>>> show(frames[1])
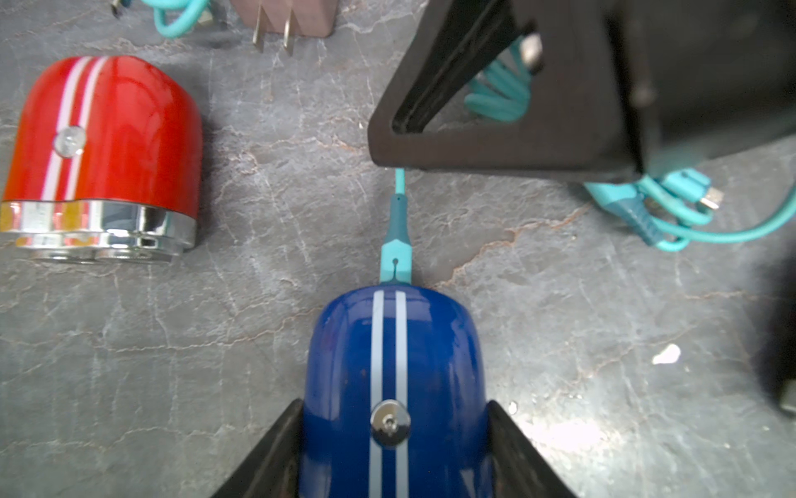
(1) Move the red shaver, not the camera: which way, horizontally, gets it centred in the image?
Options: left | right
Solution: right
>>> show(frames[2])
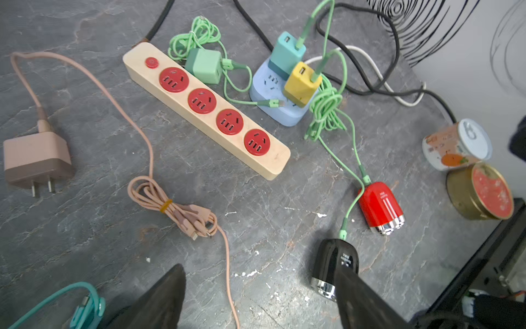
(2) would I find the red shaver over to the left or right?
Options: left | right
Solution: right
